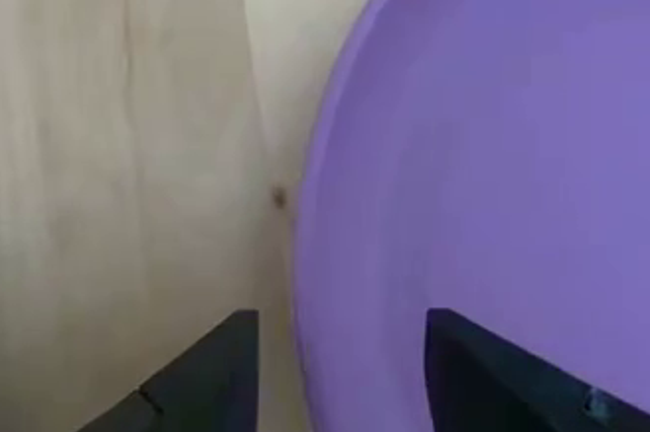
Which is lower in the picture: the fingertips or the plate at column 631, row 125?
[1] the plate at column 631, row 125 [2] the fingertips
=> 2
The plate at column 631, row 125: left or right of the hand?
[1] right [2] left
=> 1
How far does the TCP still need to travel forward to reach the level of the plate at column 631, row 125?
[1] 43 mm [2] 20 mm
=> 1
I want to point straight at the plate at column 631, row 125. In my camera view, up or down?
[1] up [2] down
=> 1
